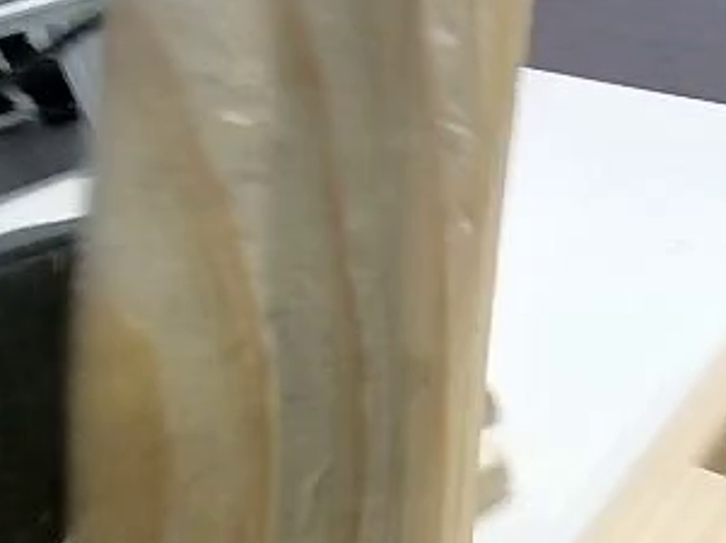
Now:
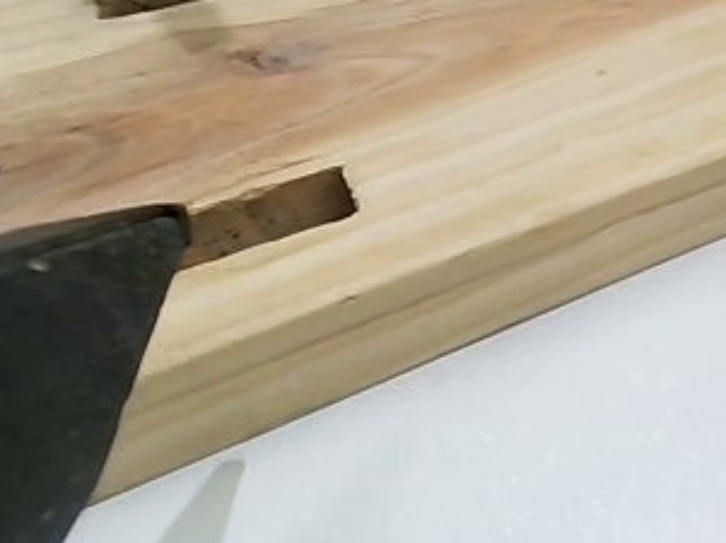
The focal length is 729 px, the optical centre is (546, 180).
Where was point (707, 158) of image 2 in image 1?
out of view
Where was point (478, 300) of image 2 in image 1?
out of view
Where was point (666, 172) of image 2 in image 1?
out of view
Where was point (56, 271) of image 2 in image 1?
on the gripper
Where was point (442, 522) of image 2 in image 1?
out of view
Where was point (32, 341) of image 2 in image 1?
on the gripper
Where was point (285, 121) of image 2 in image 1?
out of view
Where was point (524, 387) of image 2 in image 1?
out of view
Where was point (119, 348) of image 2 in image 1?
on the gripper
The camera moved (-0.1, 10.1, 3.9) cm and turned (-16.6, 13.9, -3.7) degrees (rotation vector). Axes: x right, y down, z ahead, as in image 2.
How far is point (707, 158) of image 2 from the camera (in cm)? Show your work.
Same point in image 1: out of view, so can't triangulate
Depth ≈ 14.7 cm
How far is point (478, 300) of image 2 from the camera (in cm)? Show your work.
Same point in image 1: out of view, so can't triangulate
Depth ≈ 13.7 cm
